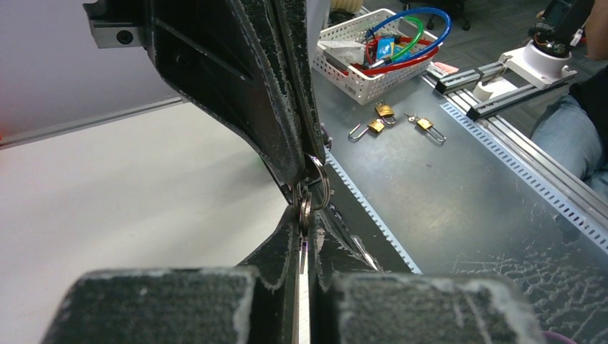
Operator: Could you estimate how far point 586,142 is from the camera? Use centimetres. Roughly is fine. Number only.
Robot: 76
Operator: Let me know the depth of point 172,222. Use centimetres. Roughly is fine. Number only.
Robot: 51
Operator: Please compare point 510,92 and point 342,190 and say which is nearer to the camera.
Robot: point 342,190
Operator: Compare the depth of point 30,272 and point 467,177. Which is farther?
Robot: point 467,177
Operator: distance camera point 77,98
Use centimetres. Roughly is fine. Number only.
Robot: 65
